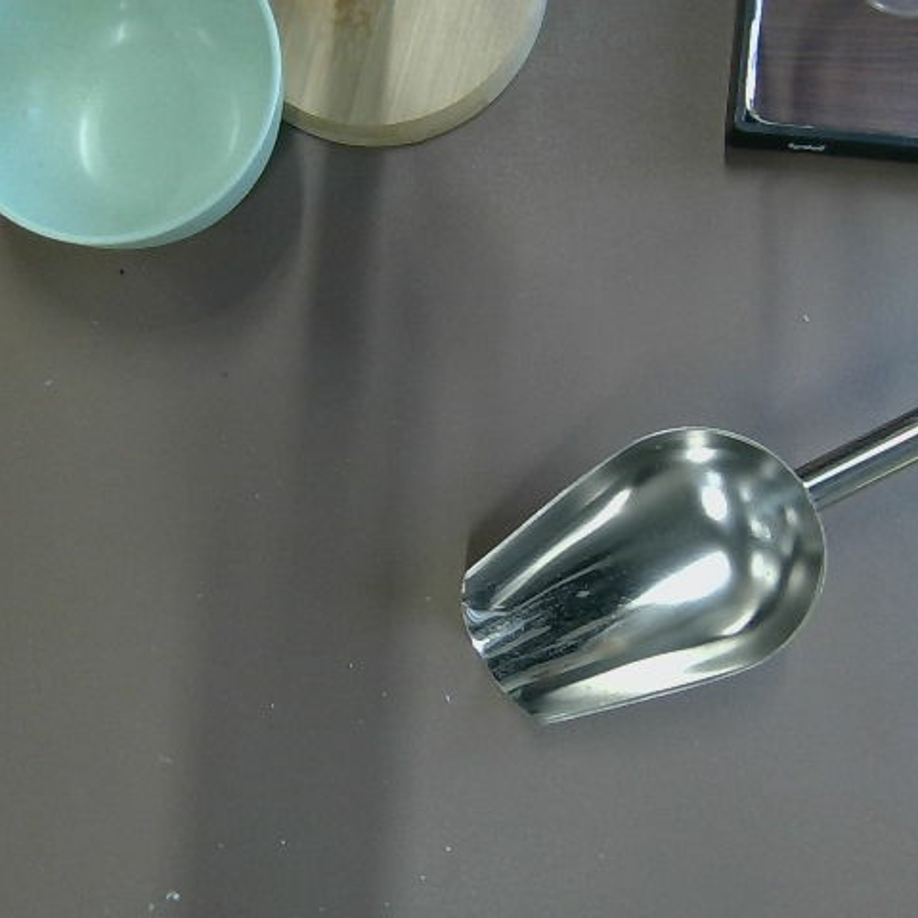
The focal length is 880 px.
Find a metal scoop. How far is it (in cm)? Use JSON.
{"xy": [668, 572], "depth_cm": 35.6}
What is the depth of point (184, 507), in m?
0.385
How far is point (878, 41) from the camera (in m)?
0.384
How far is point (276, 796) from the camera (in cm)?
37.8
